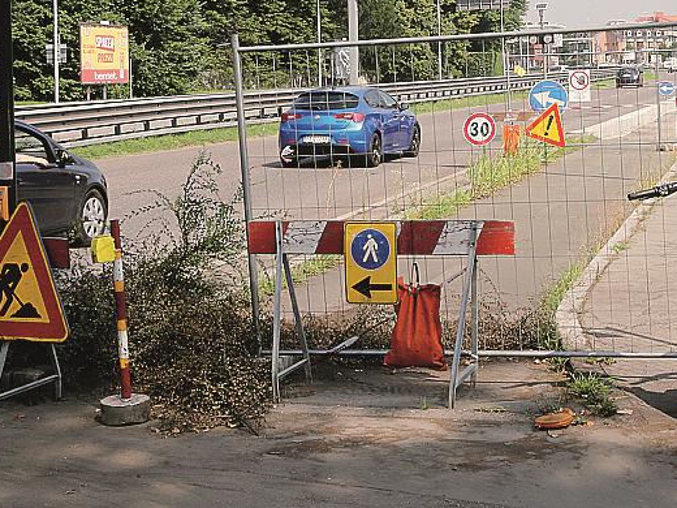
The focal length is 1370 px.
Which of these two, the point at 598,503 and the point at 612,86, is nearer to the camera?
the point at 598,503

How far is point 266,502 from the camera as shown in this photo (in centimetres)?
559

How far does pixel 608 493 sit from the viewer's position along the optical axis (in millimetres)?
5579

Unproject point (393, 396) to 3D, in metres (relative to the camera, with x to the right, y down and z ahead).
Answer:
(0.30, 0.78, 7.45)

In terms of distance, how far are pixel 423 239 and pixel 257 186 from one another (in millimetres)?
10360

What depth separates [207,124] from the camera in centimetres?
3558

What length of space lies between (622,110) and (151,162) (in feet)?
58.9

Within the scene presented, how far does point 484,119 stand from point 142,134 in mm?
25125

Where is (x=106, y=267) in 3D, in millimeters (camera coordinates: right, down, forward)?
(-1416, 83, 8386)

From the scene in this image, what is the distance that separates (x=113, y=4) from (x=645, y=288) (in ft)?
143

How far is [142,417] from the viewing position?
22.7ft

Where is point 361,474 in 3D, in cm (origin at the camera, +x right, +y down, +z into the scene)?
(10, 96, 597)

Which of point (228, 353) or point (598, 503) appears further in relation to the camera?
point (228, 353)

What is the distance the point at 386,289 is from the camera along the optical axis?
7.35 meters

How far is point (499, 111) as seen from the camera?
8.21m

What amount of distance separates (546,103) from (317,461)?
3028 millimetres

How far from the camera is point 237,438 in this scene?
6647mm

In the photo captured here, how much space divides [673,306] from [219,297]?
10.5 feet

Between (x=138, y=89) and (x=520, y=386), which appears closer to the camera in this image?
(x=520, y=386)

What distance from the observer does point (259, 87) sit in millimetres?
8943

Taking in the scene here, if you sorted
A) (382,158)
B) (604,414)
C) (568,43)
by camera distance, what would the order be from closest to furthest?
1. (604,414)
2. (568,43)
3. (382,158)

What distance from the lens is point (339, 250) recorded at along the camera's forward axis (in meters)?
7.56

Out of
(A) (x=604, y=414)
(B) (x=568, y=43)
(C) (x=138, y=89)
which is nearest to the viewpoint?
(A) (x=604, y=414)
